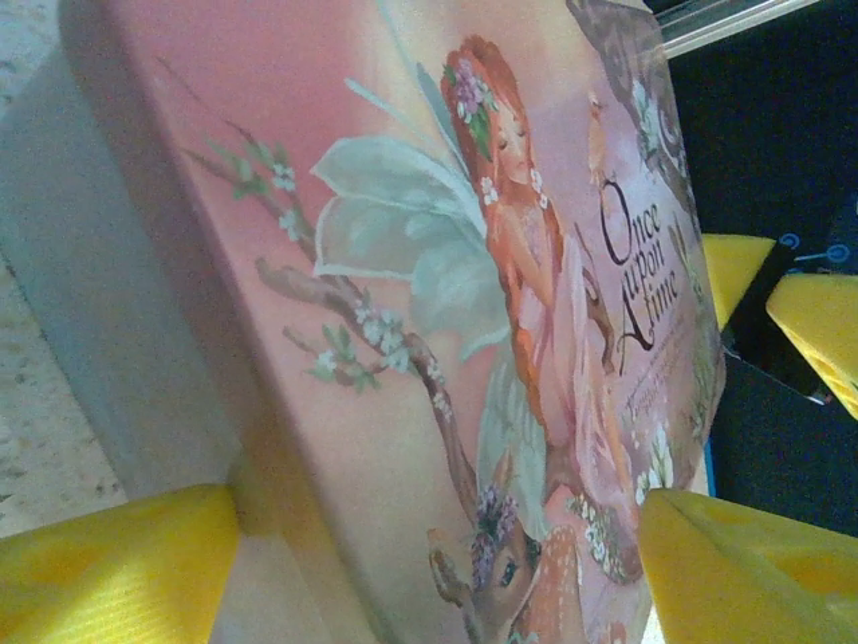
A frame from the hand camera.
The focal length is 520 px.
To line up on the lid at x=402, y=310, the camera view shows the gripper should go up.
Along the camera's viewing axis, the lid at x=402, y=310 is 0.084m out.
